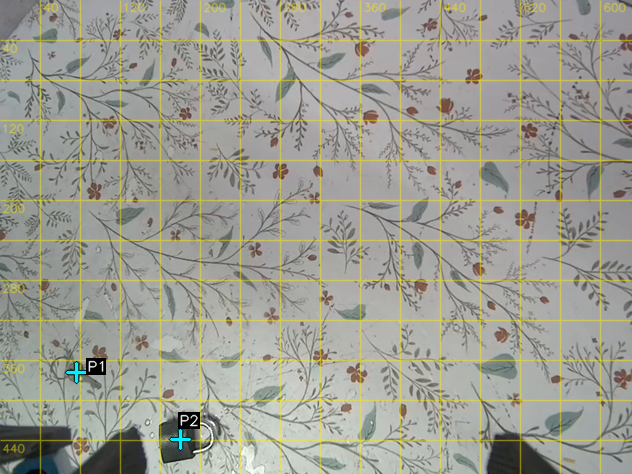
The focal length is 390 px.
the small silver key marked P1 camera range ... 39 centimeters
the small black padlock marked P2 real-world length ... 5 centimeters
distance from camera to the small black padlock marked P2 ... 35 centimeters
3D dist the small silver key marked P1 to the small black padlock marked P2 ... 13 centimeters
